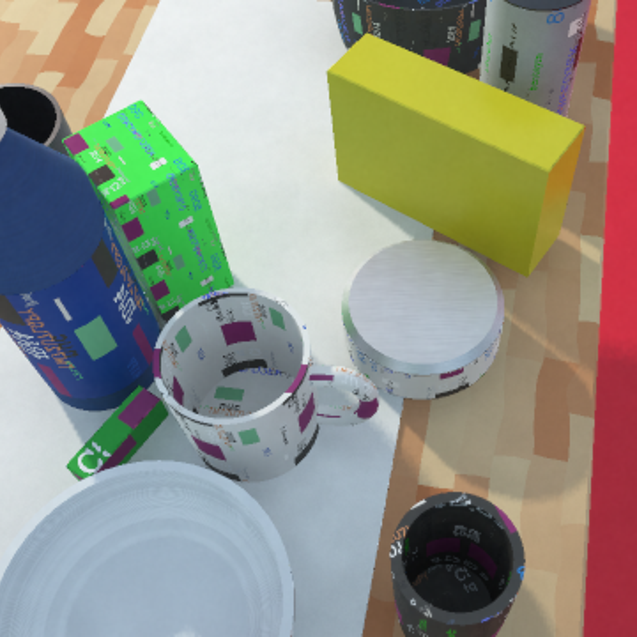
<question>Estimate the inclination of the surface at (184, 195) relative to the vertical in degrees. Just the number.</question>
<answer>0</answer>
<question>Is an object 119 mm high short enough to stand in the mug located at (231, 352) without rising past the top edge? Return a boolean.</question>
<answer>False</answer>
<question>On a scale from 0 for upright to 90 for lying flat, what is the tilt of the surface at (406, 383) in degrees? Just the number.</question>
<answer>0</answer>
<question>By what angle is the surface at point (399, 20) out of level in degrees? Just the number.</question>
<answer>88</answer>
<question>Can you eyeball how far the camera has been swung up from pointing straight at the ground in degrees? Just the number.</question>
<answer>33</answer>
